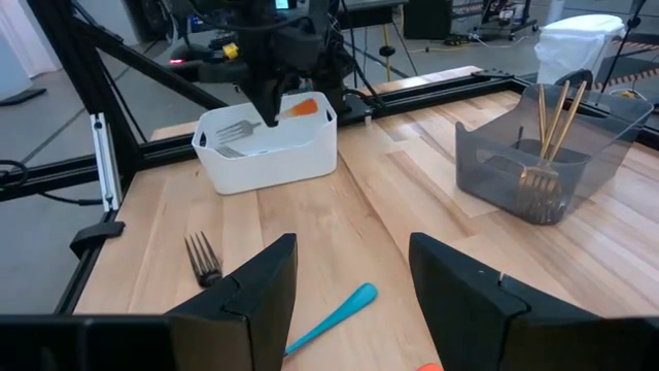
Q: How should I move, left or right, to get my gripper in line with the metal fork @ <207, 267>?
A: left
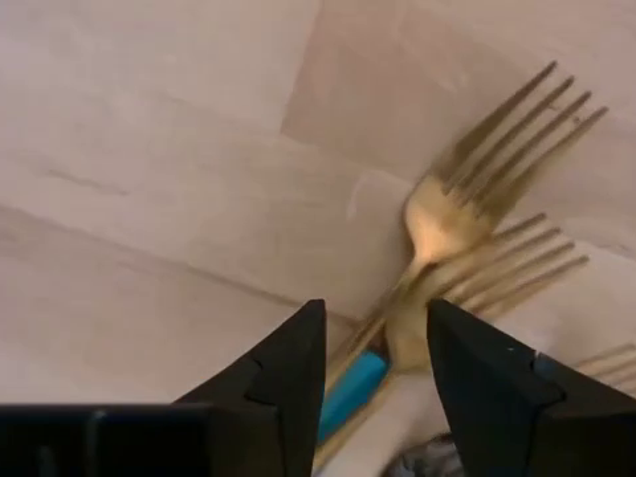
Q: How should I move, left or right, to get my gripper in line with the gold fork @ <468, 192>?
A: right
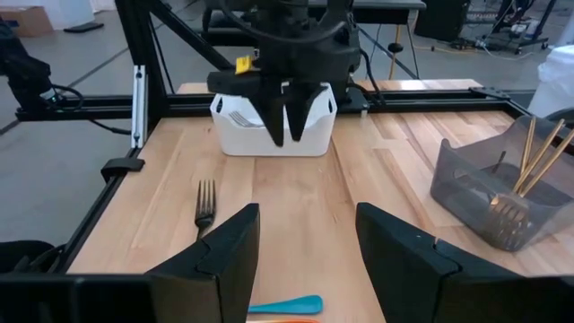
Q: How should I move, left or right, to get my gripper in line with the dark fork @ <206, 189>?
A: left
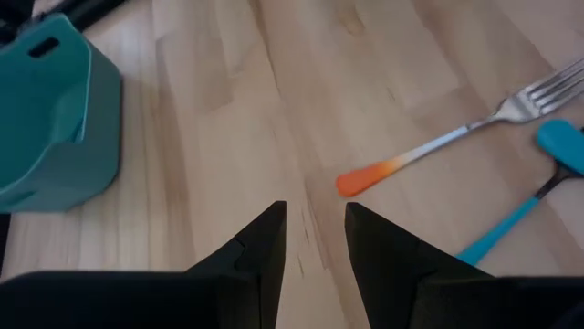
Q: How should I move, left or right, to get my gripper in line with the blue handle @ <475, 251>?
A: right
